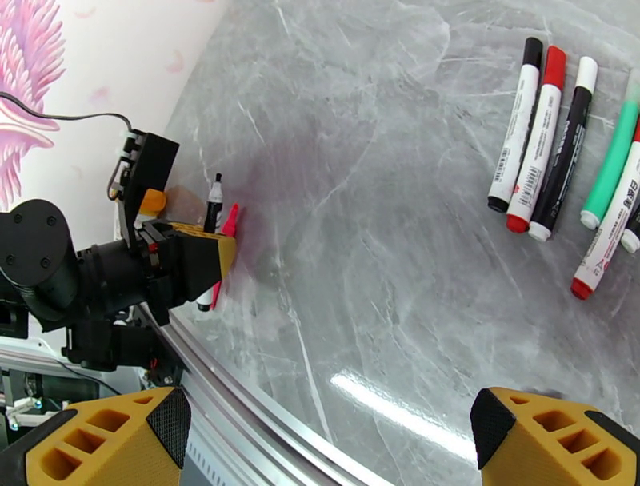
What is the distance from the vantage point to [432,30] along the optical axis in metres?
0.254

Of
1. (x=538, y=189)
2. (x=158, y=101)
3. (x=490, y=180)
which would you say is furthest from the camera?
(x=158, y=101)

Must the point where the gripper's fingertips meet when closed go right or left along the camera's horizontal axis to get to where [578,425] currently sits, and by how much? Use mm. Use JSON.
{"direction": "right", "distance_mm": 60}

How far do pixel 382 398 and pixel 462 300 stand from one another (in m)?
0.089

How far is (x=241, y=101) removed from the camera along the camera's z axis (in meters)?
0.424

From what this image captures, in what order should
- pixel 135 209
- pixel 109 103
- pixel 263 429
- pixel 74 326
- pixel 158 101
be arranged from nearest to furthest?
pixel 135 209
pixel 263 429
pixel 74 326
pixel 109 103
pixel 158 101

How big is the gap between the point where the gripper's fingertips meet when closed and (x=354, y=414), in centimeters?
16.4

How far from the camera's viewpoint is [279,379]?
0.931 feet

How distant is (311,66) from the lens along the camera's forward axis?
34.5 cm

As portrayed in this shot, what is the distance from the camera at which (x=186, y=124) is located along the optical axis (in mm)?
530

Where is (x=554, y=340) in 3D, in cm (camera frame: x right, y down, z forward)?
(13.3, 5.7, 16.0)

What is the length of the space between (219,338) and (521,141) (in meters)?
0.339

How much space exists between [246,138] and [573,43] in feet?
1.214

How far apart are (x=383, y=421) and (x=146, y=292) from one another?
0.684 feet

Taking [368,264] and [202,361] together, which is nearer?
[368,264]

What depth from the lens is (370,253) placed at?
0.254 m

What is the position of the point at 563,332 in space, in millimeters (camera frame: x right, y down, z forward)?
(139, 51, 158)

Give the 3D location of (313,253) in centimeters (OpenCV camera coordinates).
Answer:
(-1.4, 0.7, 28.9)

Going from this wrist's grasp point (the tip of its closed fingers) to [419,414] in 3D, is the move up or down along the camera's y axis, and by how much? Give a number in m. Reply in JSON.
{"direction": "down", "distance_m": 0.066}

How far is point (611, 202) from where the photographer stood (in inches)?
5.56

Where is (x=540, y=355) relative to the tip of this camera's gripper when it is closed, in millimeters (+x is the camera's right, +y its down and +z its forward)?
(124, 17, 74)

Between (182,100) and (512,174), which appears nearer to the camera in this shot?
(512,174)

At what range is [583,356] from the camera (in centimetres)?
14.6

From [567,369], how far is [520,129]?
153 mm

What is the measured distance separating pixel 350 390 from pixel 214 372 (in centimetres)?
18.4

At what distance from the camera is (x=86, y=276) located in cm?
20.6

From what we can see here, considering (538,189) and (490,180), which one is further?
(490,180)
